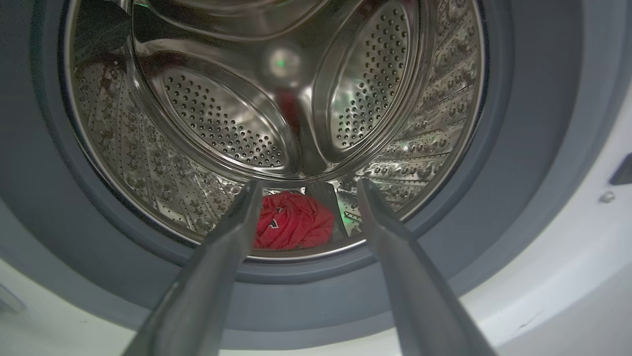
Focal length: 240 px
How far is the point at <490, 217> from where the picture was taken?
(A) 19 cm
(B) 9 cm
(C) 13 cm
A
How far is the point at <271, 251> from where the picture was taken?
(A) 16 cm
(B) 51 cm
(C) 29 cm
C
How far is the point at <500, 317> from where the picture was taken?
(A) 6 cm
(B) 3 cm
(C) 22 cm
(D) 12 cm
C
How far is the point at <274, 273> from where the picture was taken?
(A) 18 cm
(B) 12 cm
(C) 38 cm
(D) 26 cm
D
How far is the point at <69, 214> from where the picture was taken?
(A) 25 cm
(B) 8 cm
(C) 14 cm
C
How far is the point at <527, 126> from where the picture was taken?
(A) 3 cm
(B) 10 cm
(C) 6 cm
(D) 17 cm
D
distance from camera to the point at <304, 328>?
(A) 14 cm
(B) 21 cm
B
